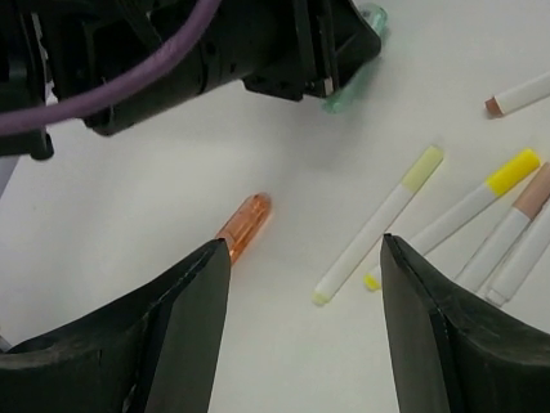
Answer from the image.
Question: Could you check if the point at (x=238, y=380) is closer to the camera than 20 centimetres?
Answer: no

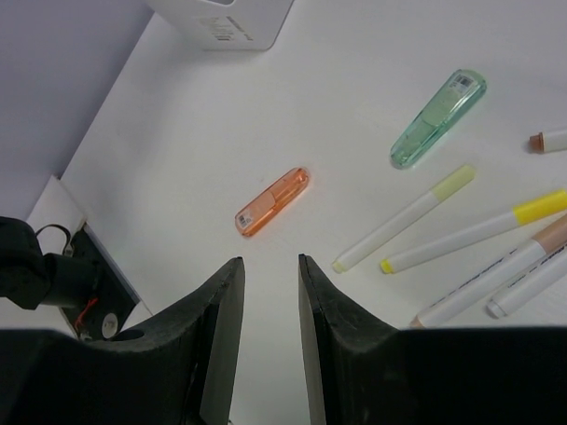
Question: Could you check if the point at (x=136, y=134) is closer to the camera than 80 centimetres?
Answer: yes

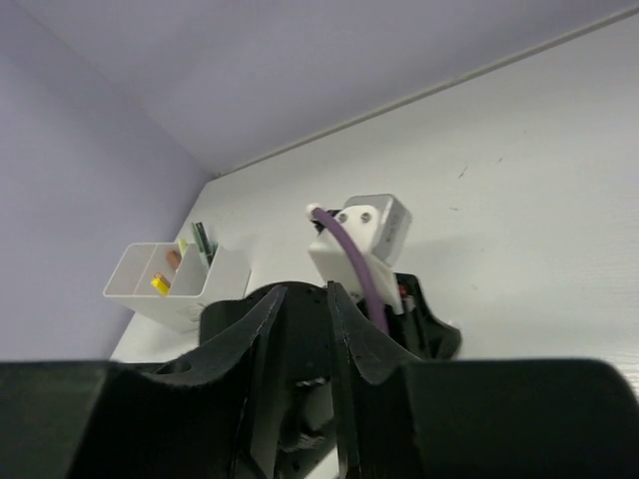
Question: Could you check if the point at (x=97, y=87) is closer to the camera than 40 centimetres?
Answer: no

